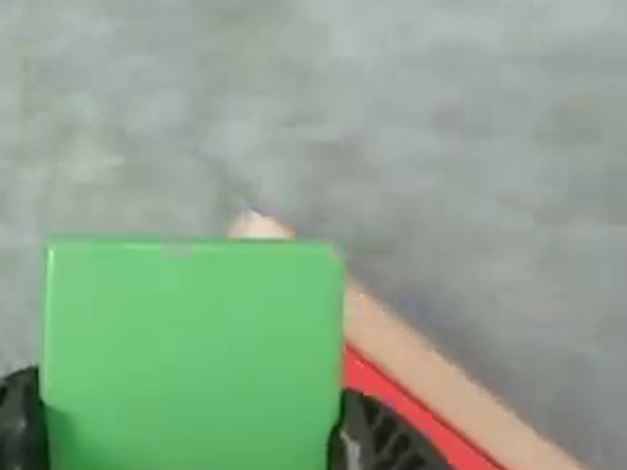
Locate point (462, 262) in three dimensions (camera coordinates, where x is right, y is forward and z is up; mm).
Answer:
(33, 221, -6)

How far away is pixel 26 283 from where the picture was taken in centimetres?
20.0

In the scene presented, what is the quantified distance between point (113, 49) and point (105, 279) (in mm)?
97

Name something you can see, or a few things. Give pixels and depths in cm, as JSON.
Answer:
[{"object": "green square", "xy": [190, 324], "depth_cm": 12.0}]

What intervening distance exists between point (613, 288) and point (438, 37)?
2.69 inches

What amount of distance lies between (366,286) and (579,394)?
0.05m

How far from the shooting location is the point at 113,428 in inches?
4.60

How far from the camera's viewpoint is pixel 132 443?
0.384 ft

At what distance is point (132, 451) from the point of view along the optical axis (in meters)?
0.12

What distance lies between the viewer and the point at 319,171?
0.702ft

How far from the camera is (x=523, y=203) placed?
22.3 cm

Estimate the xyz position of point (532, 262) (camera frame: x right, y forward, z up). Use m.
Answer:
(0.048, 0.223, -0.006)

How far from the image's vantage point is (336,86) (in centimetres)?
21.4

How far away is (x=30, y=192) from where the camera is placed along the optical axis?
0.20m
